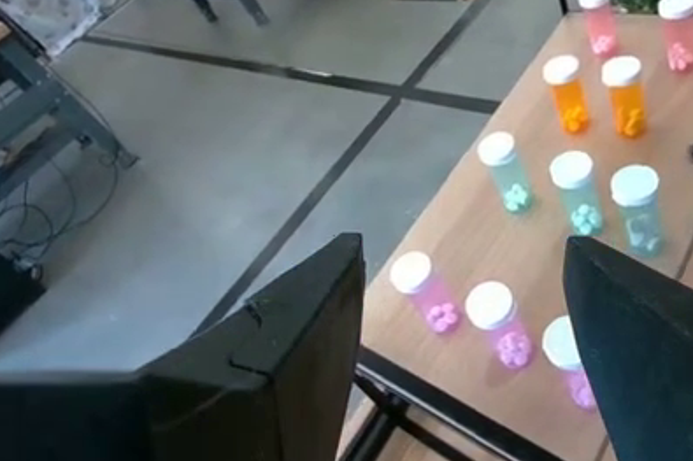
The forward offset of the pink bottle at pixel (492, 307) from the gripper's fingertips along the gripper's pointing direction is 6.6 in.
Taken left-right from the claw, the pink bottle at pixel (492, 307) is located 1.1 in right.
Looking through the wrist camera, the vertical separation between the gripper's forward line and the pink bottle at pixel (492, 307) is 4.9 in down.
